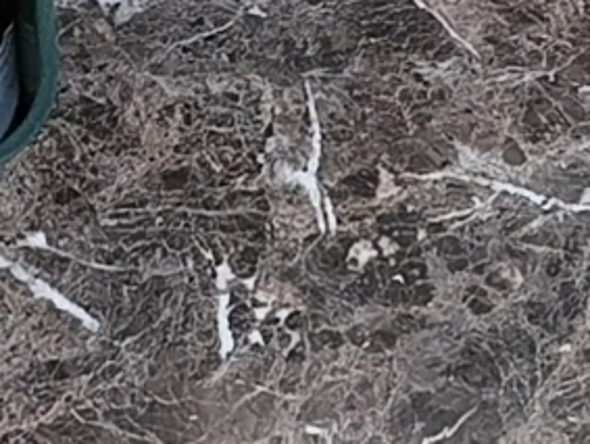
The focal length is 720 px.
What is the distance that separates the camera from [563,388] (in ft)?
1.205

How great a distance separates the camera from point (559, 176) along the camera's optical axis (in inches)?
15.20

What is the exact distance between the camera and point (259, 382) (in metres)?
0.299

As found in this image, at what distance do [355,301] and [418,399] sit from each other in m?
0.057

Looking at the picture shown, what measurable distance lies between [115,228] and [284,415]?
10.6cm

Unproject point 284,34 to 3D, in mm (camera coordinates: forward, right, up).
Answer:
(326, -6, 87)

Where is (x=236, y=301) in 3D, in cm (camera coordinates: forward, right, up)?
(29.9, -2.5, -3.3)

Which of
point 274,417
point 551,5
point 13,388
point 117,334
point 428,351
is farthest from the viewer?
point 551,5

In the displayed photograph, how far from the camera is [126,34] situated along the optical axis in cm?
29.4

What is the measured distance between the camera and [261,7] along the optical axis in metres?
0.322

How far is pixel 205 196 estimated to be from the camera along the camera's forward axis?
11.82 inches

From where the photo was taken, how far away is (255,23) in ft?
1.049

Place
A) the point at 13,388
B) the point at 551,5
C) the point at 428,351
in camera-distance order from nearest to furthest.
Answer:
the point at 13,388, the point at 428,351, the point at 551,5

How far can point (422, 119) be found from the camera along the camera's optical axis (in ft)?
1.153

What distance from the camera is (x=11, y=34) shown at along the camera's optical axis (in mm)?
217

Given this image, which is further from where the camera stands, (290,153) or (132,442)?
(290,153)

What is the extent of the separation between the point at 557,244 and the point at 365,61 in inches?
5.84

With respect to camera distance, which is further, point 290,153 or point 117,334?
point 290,153

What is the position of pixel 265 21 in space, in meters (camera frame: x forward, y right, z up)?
(0.322, -0.015, 0.092)

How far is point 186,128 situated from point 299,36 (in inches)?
2.86

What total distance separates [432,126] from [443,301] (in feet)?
0.288

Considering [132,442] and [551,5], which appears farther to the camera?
[551,5]

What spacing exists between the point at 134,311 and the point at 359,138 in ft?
0.433
